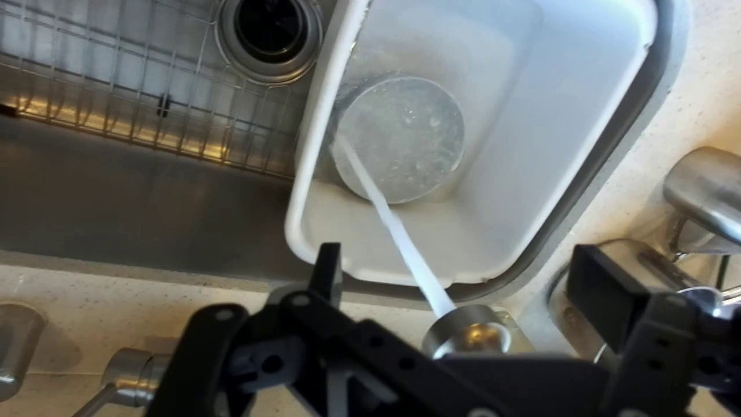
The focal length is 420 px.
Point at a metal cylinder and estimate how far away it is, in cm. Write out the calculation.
Pixel: (469, 330)
Edges: (427, 333), (505, 327)
Apparent size = √((505 − 427)² + (333 − 327)²) = 78 px
True size ≈ 4.6 cm
Distance = focal length × true size ÷ apparent size = 420 × 4.6 ÷ 78 = 24.8 cm
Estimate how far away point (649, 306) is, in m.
0.114
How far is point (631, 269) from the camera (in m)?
0.484
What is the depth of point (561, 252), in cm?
52.0
